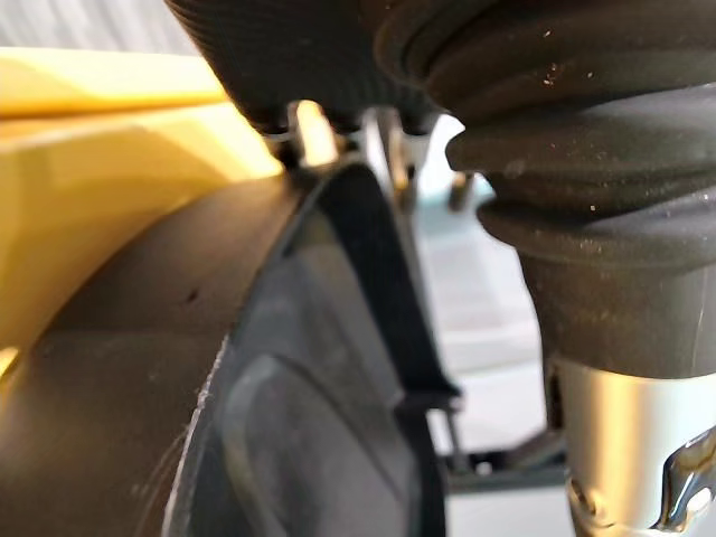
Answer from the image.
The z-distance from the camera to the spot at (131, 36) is 10.5 centimetres.
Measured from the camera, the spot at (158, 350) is 5.5 centimetres away.
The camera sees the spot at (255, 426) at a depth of 10.5 centimetres.
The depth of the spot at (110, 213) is 8.1 centimetres.
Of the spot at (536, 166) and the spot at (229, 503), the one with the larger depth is the spot at (229, 503).
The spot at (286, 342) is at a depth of 12.1 centimetres.
